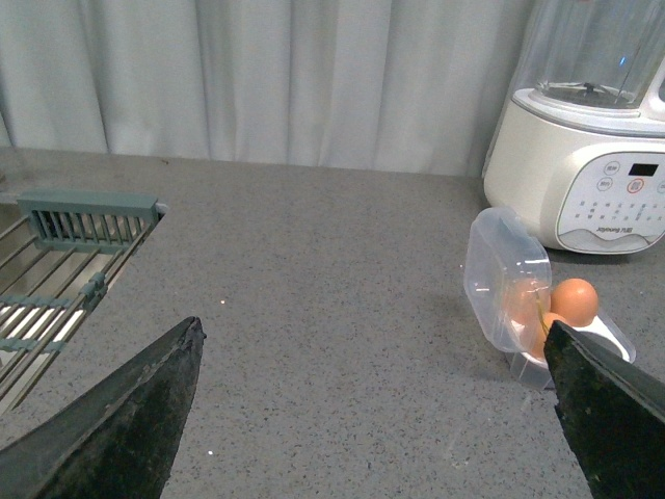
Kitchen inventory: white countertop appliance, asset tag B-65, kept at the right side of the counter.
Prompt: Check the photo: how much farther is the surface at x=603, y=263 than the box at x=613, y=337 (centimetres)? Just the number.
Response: 17

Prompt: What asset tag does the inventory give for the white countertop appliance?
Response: The asset tag is B-65.

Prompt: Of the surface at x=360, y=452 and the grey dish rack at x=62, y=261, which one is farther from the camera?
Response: grey dish rack at x=62, y=261

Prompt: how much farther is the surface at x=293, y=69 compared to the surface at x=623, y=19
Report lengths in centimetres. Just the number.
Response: 16

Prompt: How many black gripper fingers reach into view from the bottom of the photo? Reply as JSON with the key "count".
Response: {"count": 2}

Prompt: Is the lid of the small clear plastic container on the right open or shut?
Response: The lid is open.

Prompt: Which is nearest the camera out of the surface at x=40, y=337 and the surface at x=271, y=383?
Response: surface at x=271, y=383

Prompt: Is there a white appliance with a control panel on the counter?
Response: Yes, there is.

